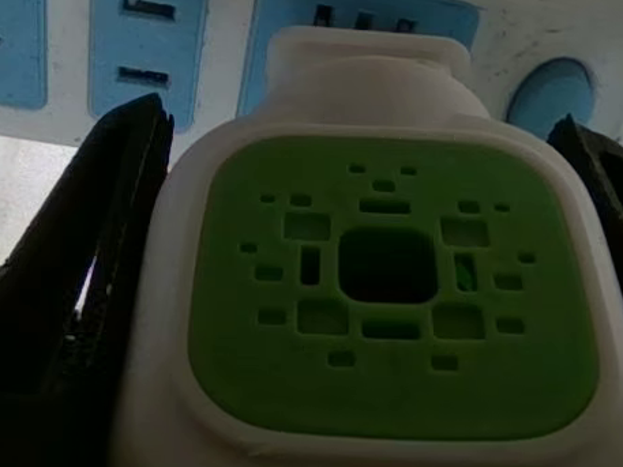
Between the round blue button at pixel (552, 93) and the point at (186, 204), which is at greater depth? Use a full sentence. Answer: Comparing how far the round blue button at pixel (552, 93) and the point at (186, 204) are from the camera, the farther is the round blue button at pixel (552, 93).
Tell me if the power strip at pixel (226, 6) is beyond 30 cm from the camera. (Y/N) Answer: N.
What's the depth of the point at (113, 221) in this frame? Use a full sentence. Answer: The point at (113, 221) lies at roughly 10.2 cm from the camera.
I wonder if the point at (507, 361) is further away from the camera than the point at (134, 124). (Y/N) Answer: N.
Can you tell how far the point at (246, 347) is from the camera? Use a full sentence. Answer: Relative to the camera, the point at (246, 347) sits at a depth of 8.2 cm.
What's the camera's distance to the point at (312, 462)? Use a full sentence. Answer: The depth of the point at (312, 462) is 7.6 cm.
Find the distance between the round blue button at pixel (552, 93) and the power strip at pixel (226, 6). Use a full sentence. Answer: The direct distance between the round blue button at pixel (552, 93) and the power strip at pixel (226, 6) works out to 6.1 cm.
